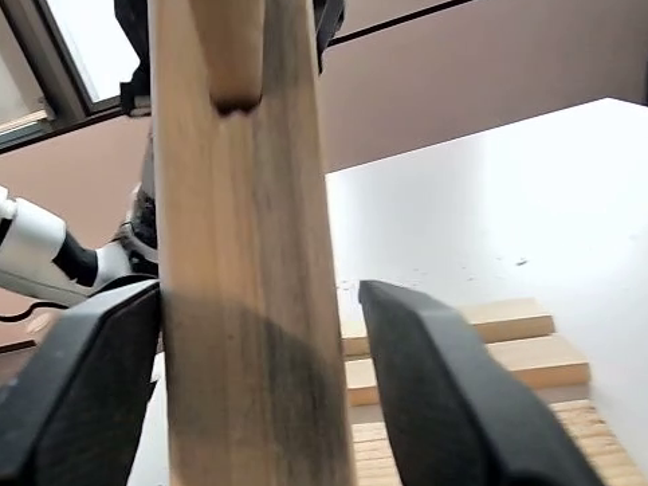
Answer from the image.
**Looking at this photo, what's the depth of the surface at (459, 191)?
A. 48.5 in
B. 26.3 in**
B.

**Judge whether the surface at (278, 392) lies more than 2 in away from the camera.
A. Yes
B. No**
A.

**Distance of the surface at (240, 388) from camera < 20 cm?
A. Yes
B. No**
A.

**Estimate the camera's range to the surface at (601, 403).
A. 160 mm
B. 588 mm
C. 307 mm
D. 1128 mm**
C.

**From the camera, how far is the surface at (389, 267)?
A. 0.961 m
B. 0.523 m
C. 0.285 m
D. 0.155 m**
B.

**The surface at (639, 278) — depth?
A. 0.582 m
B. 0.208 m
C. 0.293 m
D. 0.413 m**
D.

